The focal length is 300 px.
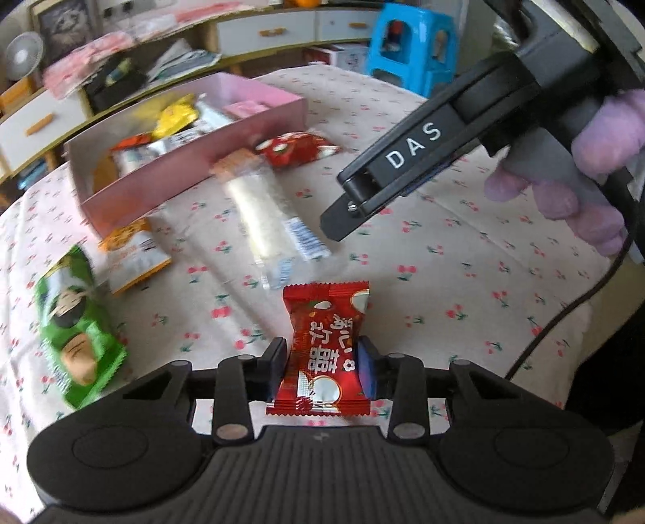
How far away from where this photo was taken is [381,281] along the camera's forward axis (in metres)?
0.200

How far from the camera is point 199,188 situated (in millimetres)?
257

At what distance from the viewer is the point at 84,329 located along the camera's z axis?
13.2 centimetres

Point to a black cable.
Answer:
(572, 306)

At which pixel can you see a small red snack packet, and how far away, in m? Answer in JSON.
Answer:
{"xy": [322, 350], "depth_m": 0.137}

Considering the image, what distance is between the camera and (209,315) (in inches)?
6.99

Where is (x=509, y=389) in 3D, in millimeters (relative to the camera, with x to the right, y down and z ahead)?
(56, 34, 71)

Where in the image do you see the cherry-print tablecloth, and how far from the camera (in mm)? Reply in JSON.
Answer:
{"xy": [443, 282], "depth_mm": 200}

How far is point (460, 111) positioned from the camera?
8.1cm

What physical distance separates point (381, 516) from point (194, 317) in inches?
6.55

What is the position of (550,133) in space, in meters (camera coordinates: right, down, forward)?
(0.102, -0.062, 0.092)

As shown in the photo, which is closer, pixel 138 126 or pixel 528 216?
pixel 528 216

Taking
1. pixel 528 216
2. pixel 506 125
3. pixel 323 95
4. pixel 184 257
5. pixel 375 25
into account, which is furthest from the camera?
pixel 375 25

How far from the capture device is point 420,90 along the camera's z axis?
1105 mm

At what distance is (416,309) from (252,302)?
0.345 feet

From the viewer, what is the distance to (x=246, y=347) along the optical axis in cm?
16.6

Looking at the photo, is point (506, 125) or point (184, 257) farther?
point (184, 257)

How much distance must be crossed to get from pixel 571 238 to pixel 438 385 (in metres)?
0.278

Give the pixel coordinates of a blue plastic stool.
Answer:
(410, 44)

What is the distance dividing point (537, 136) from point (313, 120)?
11.52 inches

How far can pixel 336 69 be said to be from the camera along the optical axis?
1.471 ft
